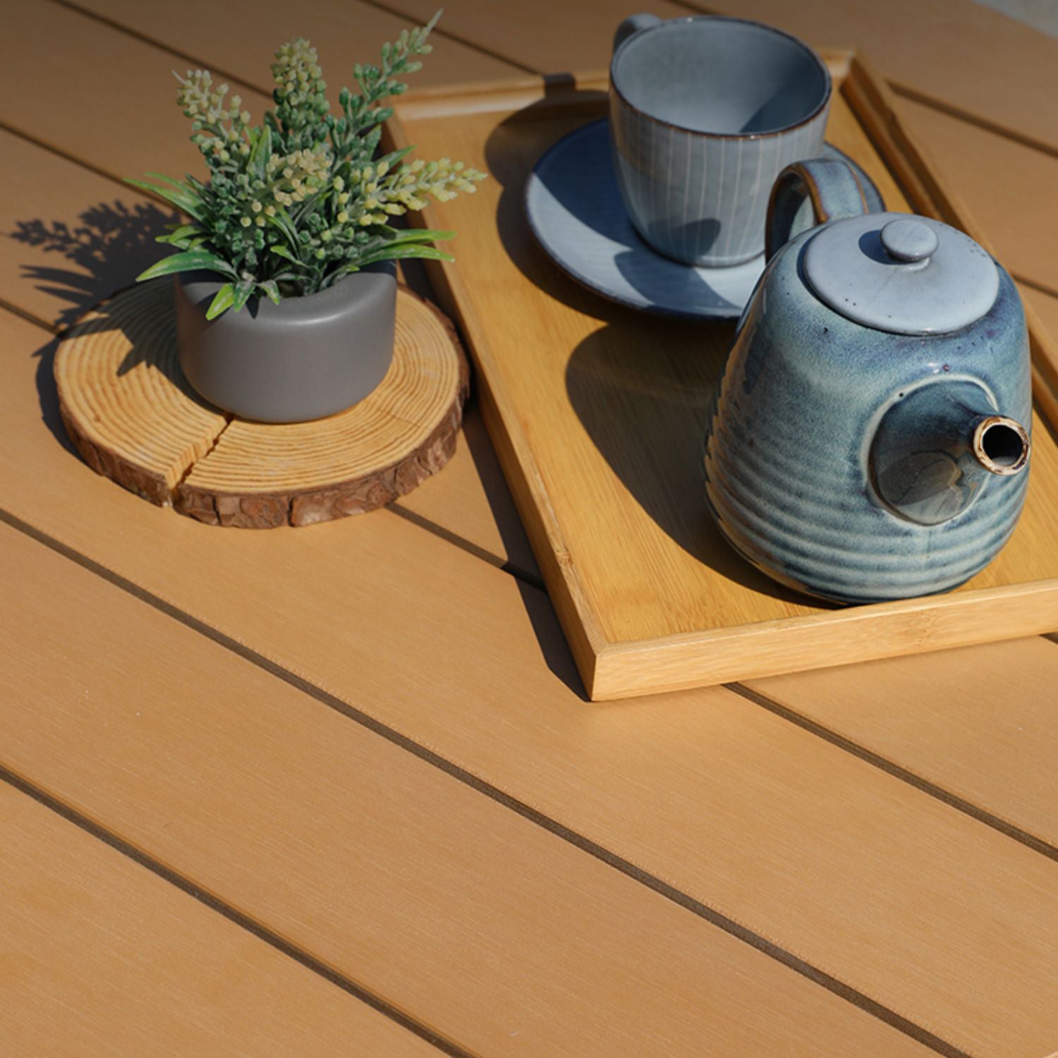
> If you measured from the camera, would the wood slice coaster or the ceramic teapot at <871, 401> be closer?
The ceramic teapot, I think.
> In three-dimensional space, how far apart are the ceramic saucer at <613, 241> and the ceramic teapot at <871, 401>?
Roughly 23.0 centimeters in a straight line.
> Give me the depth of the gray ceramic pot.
Maybe 79.8 centimeters.
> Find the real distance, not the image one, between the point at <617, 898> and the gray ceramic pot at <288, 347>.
Somewhere around 24.3 centimeters.
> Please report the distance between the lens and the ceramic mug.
About 93.6 centimeters.
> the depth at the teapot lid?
Close to 72.3 centimeters.
